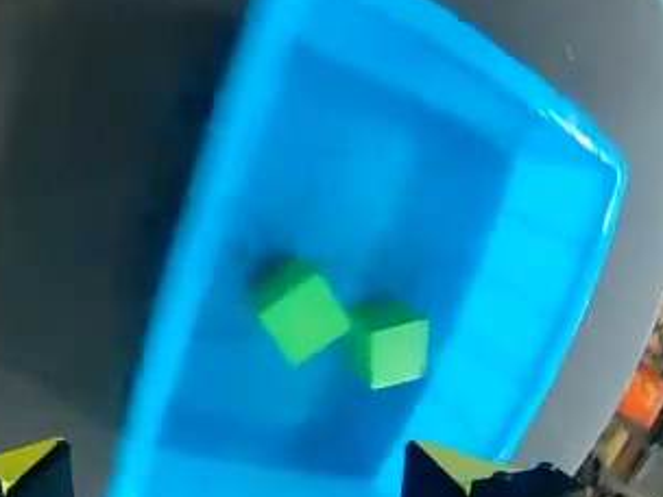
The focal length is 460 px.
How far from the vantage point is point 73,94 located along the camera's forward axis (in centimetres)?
16.2

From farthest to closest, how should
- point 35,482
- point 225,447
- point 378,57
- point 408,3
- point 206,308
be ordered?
point 225,447, point 206,308, point 378,57, point 408,3, point 35,482

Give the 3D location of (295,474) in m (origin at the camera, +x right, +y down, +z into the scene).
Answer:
(-0.017, 0.126, 0.237)

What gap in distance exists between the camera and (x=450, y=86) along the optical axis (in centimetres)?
17.9

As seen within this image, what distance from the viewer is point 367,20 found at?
0.144 m

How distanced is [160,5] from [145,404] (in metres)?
0.158

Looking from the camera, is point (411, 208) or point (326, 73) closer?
point (326, 73)

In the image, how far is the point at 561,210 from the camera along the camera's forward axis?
20.8cm

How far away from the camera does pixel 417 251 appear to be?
231 mm

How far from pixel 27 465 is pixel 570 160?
239 millimetres

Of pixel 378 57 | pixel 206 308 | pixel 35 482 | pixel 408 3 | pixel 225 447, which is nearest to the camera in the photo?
pixel 35 482

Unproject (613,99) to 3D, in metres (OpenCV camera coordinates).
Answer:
(0.200, -0.106, 0.266)

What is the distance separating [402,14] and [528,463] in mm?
341

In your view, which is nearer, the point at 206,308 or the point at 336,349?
the point at 206,308

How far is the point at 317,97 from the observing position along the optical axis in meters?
0.194

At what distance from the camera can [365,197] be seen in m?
0.214

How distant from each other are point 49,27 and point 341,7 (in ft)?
0.396

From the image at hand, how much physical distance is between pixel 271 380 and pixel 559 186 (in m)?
0.175

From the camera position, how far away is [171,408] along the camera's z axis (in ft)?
0.669

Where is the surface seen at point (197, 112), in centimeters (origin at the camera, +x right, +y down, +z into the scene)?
(-5.4, -5.8, 18.2)

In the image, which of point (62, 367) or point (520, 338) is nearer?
point (62, 367)

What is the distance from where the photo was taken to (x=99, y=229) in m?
0.178

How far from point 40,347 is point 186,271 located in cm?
11.2
